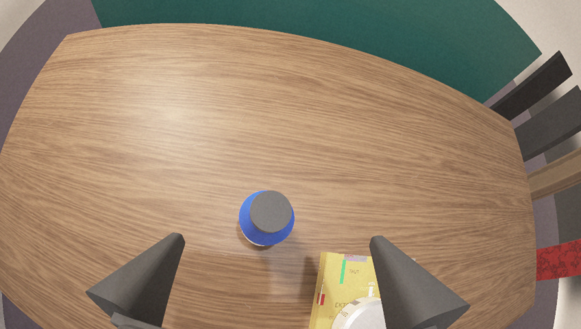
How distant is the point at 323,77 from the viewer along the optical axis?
36.8cm

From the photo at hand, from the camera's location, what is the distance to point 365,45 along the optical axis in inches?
21.84

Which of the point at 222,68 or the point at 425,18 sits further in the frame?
the point at 425,18

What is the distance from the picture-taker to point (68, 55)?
0.967ft

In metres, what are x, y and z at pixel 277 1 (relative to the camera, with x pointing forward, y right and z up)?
(0.453, -0.031, 0.400)

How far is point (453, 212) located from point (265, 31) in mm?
495

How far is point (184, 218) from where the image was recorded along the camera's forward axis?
0.813ft

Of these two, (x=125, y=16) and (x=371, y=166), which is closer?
(x=371, y=166)

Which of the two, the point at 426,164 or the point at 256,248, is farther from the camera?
the point at 426,164

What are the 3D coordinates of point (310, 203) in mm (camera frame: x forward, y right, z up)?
(284, 25, -50)

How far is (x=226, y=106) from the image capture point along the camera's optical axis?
313mm

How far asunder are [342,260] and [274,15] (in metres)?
0.566

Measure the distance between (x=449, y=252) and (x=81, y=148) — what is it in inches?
24.51

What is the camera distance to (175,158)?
27.1 cm

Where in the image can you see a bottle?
(266,218)

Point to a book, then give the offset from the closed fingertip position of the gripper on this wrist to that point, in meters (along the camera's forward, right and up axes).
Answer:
(340, 286), offset (0.118, 0.067, -0.099)

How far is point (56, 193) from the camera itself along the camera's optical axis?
0.210 meters

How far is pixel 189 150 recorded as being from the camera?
0.916 ft

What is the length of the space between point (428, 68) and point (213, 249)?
0.751 m
